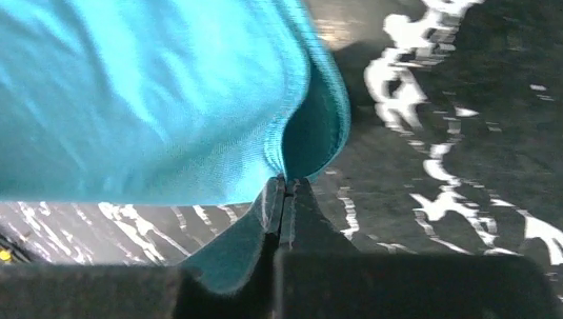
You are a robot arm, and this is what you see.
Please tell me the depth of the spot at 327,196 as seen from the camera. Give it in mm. 200 millimetres.
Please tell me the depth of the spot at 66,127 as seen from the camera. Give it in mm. 294 millimetres.
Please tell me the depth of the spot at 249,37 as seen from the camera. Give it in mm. 158 millimetres.
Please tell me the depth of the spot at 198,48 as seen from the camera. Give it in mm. 176 millimetres.
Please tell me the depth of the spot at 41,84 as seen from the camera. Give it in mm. 271 millimetres.
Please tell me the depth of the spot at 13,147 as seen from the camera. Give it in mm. 379 millimetres.
